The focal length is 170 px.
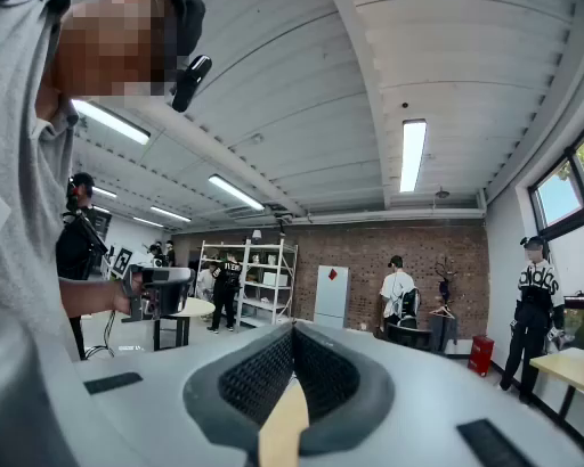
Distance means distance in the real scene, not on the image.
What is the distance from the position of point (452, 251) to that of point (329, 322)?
99.94 inches

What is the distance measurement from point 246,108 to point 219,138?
2.191 feet

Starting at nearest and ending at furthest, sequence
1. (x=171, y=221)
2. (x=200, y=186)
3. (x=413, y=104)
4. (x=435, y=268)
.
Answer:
(x=413, y=104) → (x=435, y=268) → (x=200, y=186) → (x=171, y=221)

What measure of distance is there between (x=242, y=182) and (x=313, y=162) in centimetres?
142.3

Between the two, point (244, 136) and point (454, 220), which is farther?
point (454, 220)

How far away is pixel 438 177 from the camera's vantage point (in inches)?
82.25

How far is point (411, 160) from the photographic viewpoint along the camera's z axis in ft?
4.956

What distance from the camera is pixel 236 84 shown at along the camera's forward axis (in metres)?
1.312

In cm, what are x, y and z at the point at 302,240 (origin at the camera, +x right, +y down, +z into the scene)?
(24.9, 17.2, 397.6)

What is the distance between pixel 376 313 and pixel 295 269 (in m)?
1.930

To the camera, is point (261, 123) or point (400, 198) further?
point (400, 198)

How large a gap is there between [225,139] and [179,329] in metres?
2.452

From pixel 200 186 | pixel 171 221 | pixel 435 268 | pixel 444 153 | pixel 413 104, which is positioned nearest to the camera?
pixel 413 104

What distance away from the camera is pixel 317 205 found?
12.296 feet

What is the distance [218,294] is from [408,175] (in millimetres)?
3542

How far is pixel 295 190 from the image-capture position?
328.2 cm

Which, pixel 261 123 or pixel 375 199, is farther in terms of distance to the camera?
pixel 375 199

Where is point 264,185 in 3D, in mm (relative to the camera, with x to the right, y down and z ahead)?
(-482, -837, 2917)

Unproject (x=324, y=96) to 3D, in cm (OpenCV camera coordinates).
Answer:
(29.9, -129.1, 137.5)

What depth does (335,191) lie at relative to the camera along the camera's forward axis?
2881mm

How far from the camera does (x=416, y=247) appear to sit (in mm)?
2752

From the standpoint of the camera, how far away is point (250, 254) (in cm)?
404.5

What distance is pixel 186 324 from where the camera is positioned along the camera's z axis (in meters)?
2.026
